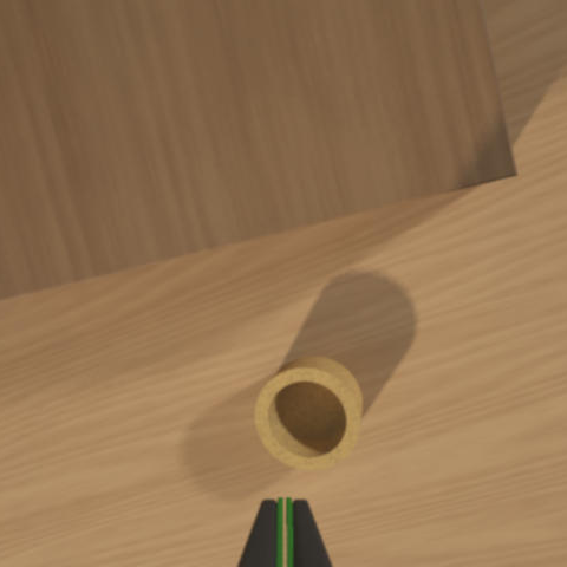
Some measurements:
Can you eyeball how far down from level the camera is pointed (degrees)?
75
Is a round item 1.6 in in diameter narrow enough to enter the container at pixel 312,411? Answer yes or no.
No.
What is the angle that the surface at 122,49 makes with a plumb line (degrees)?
90
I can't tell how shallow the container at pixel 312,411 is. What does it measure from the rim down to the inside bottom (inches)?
0.4
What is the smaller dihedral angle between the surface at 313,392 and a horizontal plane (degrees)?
0
